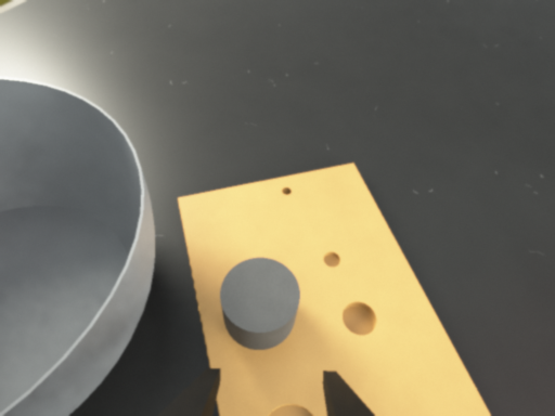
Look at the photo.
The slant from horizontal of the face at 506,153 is 0°.
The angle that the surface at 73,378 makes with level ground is 87°.
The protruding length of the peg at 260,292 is 1 inch.
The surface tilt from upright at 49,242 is 90°.
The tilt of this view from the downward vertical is 36°.
